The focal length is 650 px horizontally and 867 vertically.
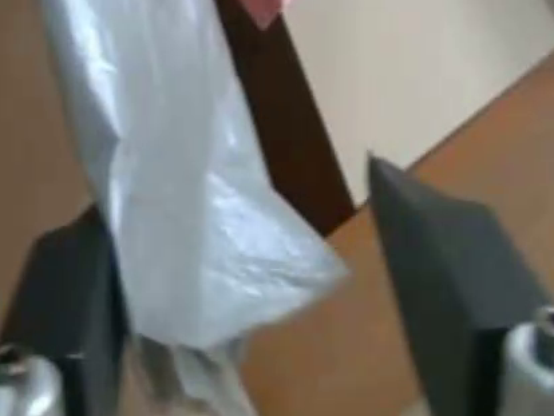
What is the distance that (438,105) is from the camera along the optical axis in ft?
1.223

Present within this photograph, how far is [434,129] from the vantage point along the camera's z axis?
37.1cm

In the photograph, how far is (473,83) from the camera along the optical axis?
365mm

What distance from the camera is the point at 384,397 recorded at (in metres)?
0.633

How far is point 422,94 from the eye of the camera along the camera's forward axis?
0.379 metres

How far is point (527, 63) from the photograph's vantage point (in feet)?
1.155

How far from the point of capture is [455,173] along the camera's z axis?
369mm

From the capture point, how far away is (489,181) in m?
0.391

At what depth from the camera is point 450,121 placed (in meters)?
0.367

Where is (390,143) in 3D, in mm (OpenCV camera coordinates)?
(64, -29, 384)
